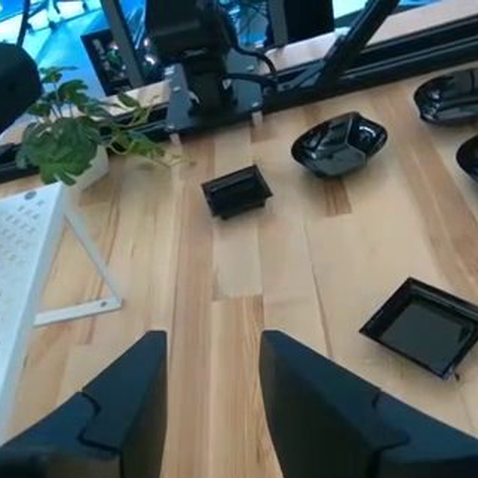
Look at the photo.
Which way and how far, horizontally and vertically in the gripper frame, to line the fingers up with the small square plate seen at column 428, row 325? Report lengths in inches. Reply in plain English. The gripper should go 6.6 inches right and 3.6 inches down.
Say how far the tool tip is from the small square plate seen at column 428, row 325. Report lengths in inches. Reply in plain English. 11.0 inches from the fingertips.
